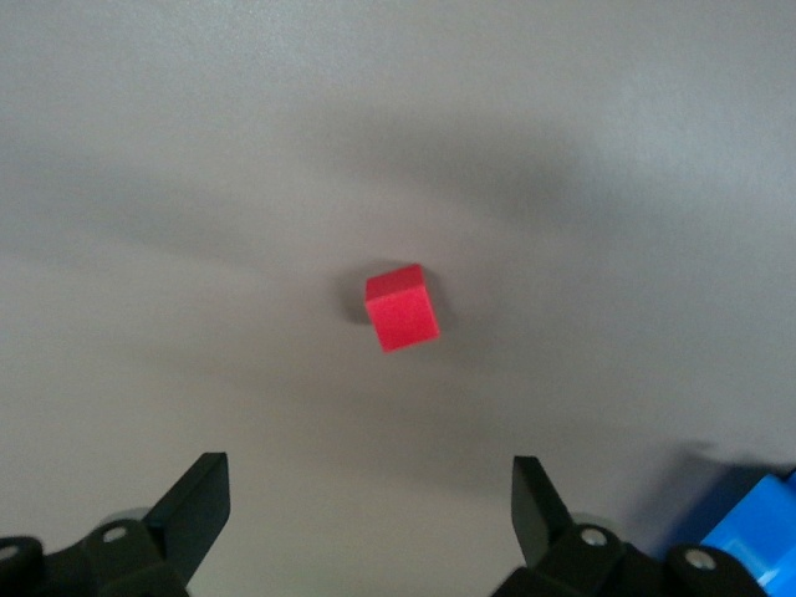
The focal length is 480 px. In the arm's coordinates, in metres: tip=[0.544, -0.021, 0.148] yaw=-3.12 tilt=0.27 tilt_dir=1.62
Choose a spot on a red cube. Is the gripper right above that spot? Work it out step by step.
Red cube: at (402, 307)
Where the gripper would land: (381, 342)
Offset right in the image ≈ 0.012 m
Offset up in the image ≈ 0.021 m
Image right, in the arm's axes = (cos(yaw), sin(yaw)) = (cos(-3.12), sin(-3.12)) = (-1.000, -0.022)
Image up, in the arm's axes = (-sin(yaw), cos(yaw)) = (0.022, -1.000)
Move = offset right × image right + offset up × image up = 0.012 × (-1.000, -0.022) + 0.021 × (0.022, -1.000) = (-0.012, -0.021) m
Target = tip + move = (0.544, -0.021) + (-0.012, -0.021) = (0.532, -0.042) m
Distance to move = √((-0.012)² + (-0.021)²) = 0.024 m
Lined up (within 0.02 m)? 0.024 ≥ 0.02, so no
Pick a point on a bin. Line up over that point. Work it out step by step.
Bin: at (758, 530)
Where the gripper would land: (381, 342)
Offset right in the image ≈ 0.252 m
Offset up in the image ≈ -0.149 m
Image right, in the arm's axes = (cos(yaw), sin(yaw)) = (cos(-3.12), sin(-3.12)) = (-1.000, -0.022)
Image up, in the arm's axes = (-sin(yaw), cos(yaw)) = (0.022, -1.000)
Move = offset right × image right + offset up × image up = 0.252 × (-1.000, -0.022) + (-0.149) × (0.022, -1.000) = (-0.255, 0.143) m
Target = tip + move = (0.544, -0.021) + (-0.255, 0.143) = (0.289, 0.122) m
Distance to move = √((-0.255)² + 0.143²) = 0.292 m
Lined up already (within 0.02 m)? 0.292 ≥ 0.02, so no
